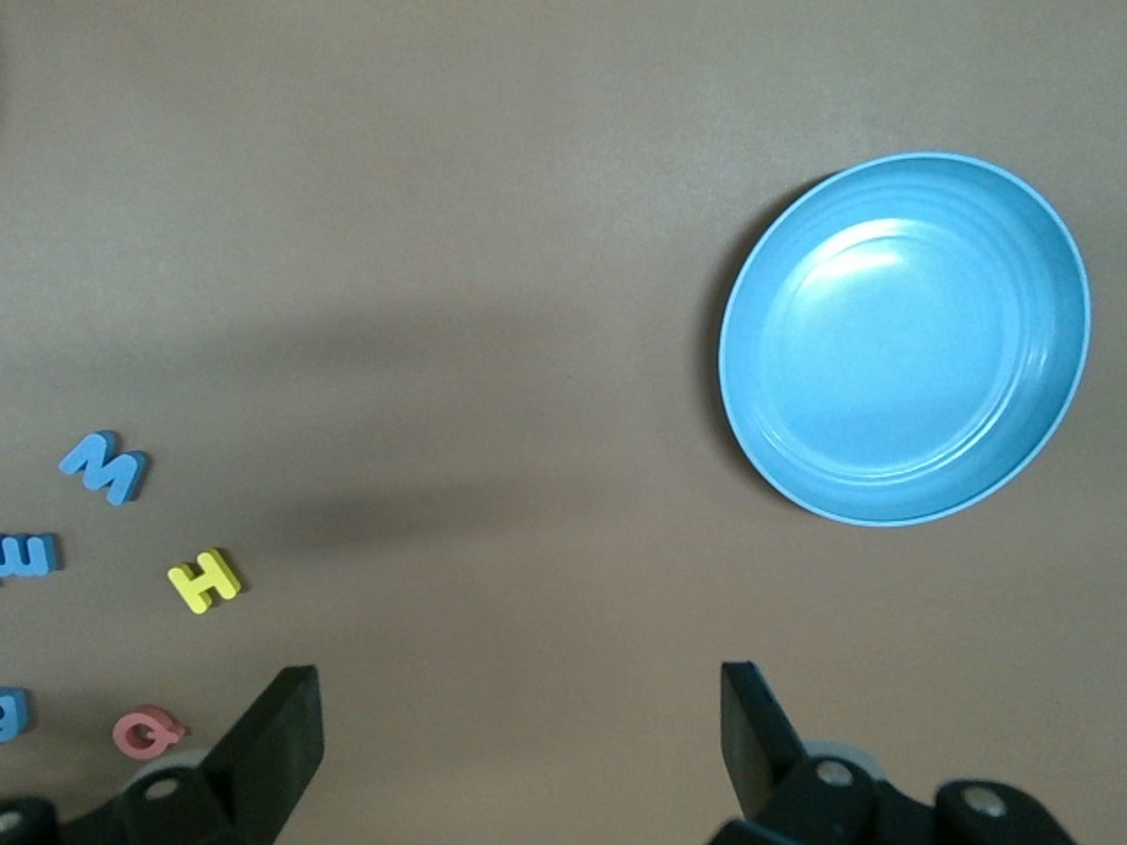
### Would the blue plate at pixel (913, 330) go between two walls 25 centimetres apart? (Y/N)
Y.

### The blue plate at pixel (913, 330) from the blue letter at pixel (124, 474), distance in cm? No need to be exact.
Roughly 45 centimetres.

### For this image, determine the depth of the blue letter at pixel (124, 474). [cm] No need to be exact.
Roughly 38 centimetres.

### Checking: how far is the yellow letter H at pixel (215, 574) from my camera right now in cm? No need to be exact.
Roughly 39 centimetres.

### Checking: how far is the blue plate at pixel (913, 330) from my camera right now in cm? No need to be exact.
Roughly 38 centimetres.

